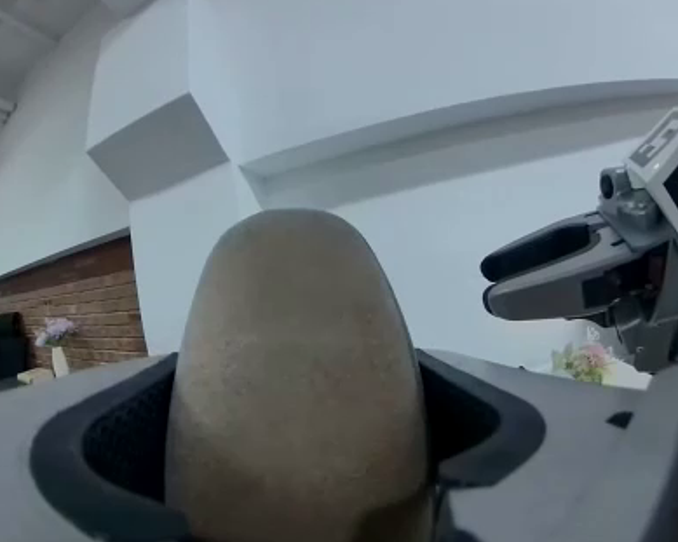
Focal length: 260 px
Find the distance between point (257, 349) and the camera. [centimeters] -> Approximately 6.8 centimetres.
I'd like to know the distance between point (265, 304) and point (257, 349). [centimeters] -> About 1.3 centimetres.
Measure how far point (77, 236) and point (98, 319) are from each other. [centimeters] -> I'd say 42.6 centimetres.
what is distance of point (515, 189) to the camera
[centimeters] -> Point (515, 189) sits about 68.2 centimetres away.
How far into the scene is point (77, 236), counting from the camera (centimeters)? -> Looks like 76.7 centimetres.
What's the distance to point (265, 304) from the camera position (centimeters)? -> Somewhere near 7.4 centimetres.
Does point (98, 319) appear closer to the camera than point (537, 291) in this picture? Return a boolean. -> false
